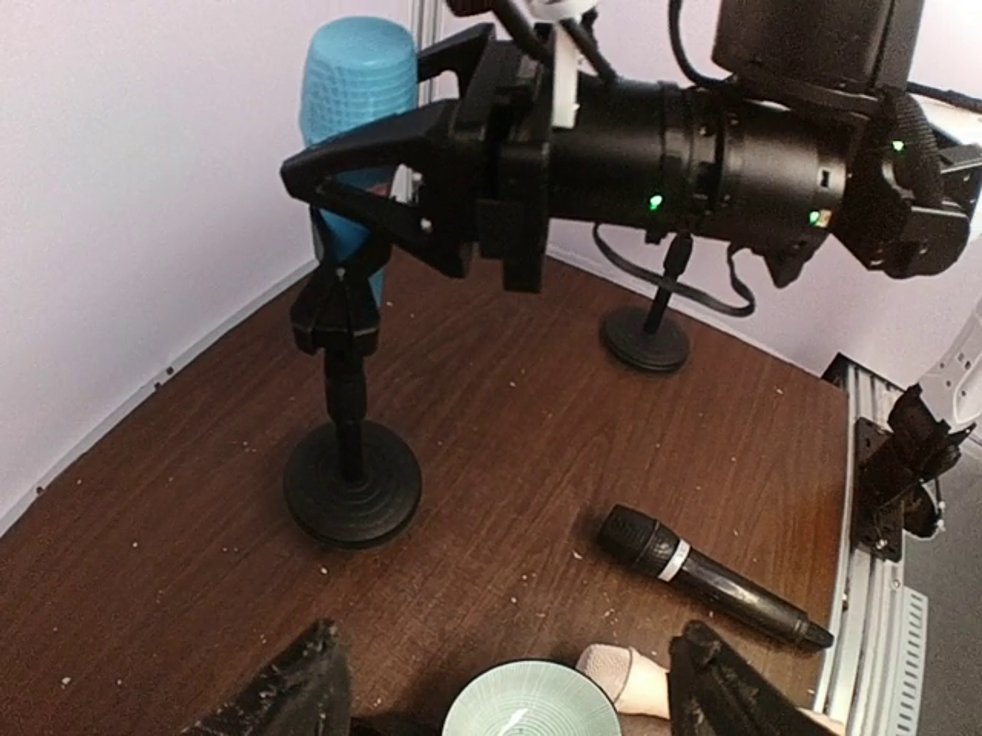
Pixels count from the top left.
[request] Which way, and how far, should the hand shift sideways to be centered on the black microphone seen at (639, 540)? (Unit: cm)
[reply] right 10.1
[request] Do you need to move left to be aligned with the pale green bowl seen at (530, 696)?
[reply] no
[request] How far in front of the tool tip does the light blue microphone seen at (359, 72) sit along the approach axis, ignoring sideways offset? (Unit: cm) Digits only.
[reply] 11.0
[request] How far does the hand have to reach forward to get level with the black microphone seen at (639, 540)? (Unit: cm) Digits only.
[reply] 23.7
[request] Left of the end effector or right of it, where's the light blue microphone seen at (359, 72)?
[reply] left
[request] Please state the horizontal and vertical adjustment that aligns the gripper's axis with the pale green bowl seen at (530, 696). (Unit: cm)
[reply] right 1.4, down 22.5
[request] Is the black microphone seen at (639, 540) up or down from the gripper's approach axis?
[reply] down
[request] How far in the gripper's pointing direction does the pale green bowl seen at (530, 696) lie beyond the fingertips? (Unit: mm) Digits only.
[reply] 125
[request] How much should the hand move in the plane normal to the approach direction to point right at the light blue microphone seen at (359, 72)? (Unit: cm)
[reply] left 5.0, up 12.0
